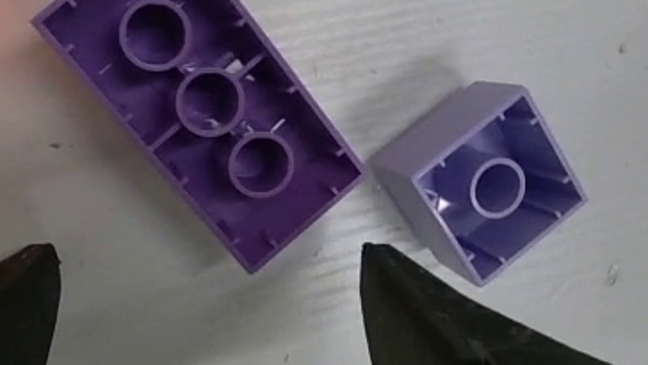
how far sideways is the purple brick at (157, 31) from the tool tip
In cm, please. Left: 0.8 centimeters
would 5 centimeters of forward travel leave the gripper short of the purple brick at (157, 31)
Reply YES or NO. NO
